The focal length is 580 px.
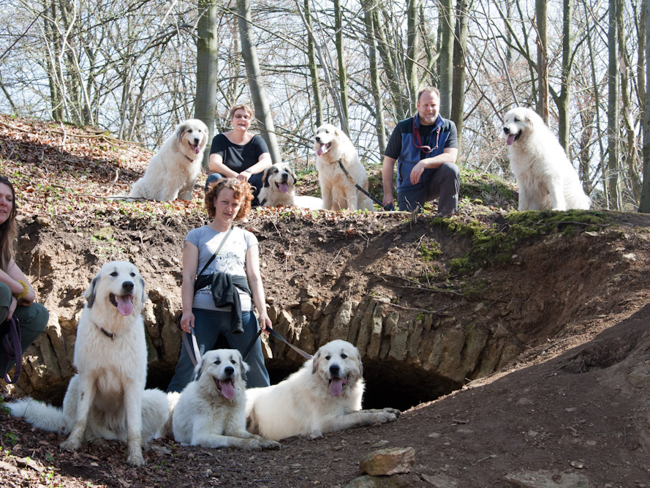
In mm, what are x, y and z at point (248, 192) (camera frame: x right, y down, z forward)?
(-741, -494, 5585)

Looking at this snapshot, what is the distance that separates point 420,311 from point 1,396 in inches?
170

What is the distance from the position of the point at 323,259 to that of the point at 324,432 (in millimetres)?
2879

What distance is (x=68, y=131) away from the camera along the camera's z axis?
12184mm

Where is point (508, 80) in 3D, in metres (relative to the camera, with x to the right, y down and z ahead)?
(3.58, -3.19, 11.30)

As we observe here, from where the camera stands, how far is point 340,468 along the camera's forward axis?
3.86 meters

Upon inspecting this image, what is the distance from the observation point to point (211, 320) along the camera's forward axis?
5.44 metres

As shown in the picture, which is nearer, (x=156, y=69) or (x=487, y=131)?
(x=156, y=69)

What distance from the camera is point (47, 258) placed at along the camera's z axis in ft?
22.0

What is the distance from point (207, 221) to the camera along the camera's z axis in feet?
24.9

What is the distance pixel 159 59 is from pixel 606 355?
1083 cm

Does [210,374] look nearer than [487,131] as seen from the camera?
Yes

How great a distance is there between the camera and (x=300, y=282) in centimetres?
725

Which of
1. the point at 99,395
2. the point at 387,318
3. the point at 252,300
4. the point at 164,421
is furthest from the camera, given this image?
the point at 387,318

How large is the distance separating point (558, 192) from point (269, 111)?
7109 mm

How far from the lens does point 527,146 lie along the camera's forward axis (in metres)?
7.60

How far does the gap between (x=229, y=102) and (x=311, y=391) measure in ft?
53.3

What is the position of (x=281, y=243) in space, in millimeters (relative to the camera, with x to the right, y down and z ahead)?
(-563, -9, 7550)

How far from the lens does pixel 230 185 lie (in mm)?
5371

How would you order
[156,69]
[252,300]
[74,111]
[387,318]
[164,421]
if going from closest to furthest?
[164,421]
[252,300]
[387,318]
[156,69]
[74,111]

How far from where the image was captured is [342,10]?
13532mm

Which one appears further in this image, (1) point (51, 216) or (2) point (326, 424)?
(1) point (51, 216)

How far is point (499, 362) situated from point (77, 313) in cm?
471
